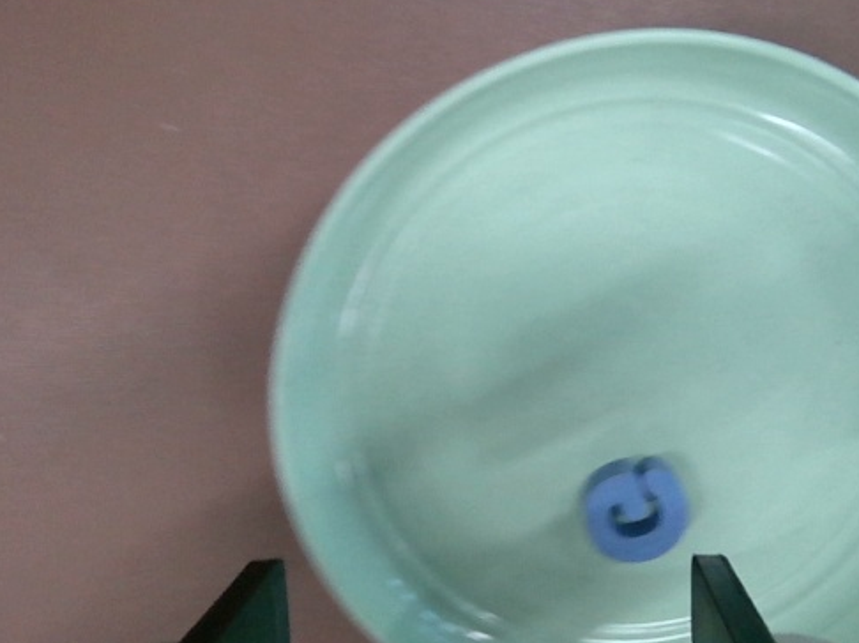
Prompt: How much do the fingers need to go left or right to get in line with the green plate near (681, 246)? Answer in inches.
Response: About 2.1 in right.

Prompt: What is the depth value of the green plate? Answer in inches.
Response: Around 7.5 in.

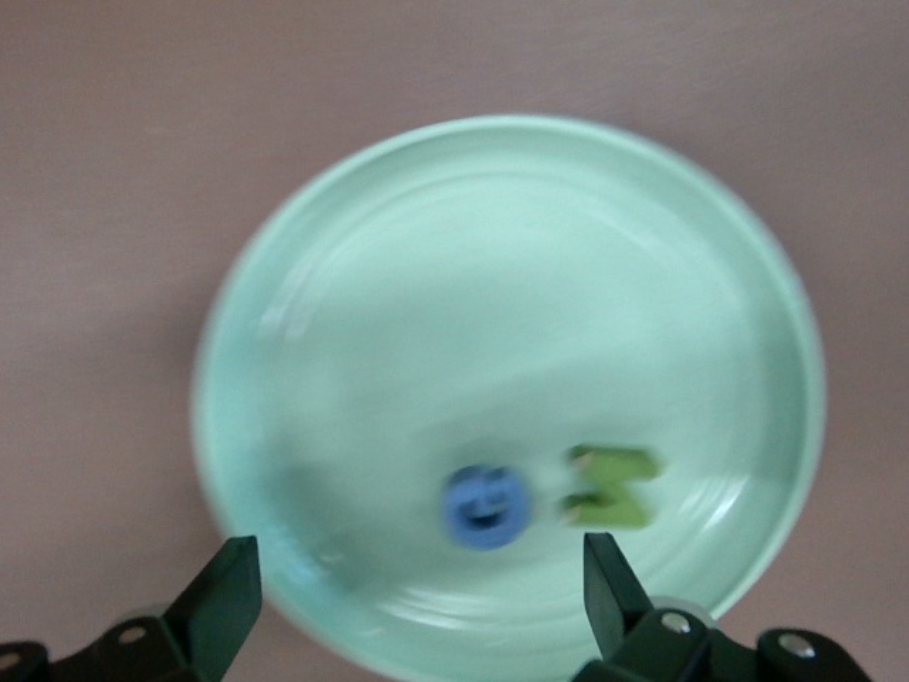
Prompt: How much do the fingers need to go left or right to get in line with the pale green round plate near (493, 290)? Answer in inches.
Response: About 0.9 in right.

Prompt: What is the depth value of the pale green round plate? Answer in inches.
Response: Around 7.3 in.

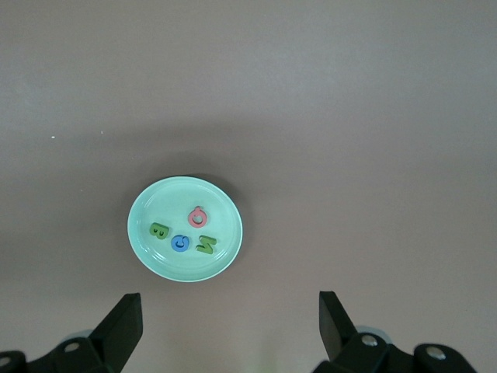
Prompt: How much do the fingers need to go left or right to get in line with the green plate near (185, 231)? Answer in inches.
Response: About 4.0 in left.

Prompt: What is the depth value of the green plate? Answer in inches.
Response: Around 21.3 in.

